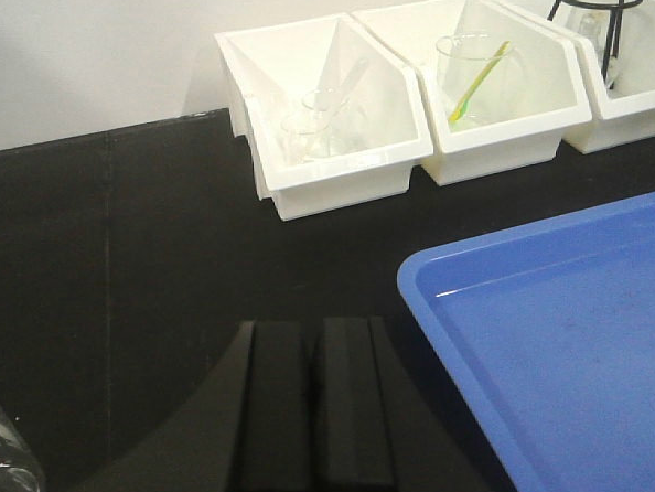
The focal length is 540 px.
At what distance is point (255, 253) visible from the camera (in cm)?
47.9

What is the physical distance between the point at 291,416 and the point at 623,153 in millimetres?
579

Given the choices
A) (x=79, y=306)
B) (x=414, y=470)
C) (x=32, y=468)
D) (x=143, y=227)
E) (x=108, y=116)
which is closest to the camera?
(x=414, y=470)

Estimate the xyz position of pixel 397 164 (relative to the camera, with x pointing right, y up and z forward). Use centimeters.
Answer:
(6.4, 7.4, 50.0)

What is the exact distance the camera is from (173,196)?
0.551m

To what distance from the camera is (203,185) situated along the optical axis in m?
0.564

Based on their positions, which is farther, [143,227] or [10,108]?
[10,108]

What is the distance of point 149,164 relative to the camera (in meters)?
0.602

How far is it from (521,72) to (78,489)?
1.917 feet

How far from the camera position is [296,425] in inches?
3.34

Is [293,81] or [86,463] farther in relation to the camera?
[293,81]

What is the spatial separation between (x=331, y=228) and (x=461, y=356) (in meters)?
0.190

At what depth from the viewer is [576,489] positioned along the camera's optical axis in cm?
31.3

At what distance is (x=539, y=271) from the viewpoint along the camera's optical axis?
441mm

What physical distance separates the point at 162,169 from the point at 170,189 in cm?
4.5

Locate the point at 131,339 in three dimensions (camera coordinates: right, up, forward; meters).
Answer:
(-0.148, -0.071, 0.413)

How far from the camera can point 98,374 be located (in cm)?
39.0

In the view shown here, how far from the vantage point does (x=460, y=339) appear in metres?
0.395

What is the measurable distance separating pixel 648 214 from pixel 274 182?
0.305m

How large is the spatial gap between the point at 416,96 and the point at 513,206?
0.447ft

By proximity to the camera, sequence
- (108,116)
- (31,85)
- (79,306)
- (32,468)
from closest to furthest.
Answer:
(32,468), (79,306), (31,85), (108,116)

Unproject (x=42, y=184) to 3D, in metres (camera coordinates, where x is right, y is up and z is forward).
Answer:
(-0.309, 0.066, 0.583)

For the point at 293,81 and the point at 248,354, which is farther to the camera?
the point at 293,81
